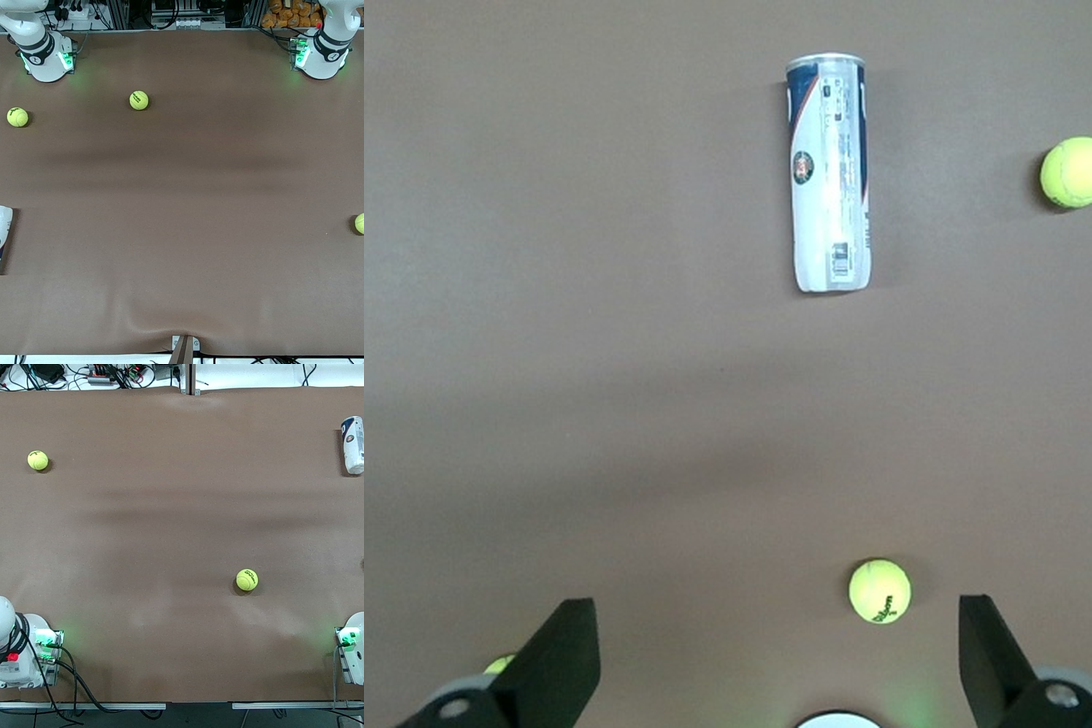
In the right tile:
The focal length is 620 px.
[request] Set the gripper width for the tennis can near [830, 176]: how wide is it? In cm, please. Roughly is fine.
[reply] Best guess: 7 centimeters.
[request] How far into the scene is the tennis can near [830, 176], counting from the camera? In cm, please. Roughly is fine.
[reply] 56 centimeters from the camera.
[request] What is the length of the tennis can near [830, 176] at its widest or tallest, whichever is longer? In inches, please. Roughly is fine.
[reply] About 8 inches.
